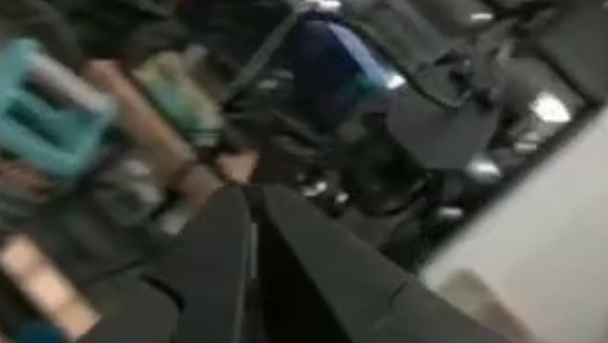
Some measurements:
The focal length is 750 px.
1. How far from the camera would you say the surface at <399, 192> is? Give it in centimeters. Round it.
52 cm or so.
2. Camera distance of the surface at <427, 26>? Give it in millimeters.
4894 mm.
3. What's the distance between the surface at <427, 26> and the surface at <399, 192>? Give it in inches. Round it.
roughly 179 in
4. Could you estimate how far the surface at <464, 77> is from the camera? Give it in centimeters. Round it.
Around 48 cm.
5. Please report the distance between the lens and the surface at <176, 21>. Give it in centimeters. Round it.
462 cm.
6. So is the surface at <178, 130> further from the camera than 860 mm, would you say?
yes
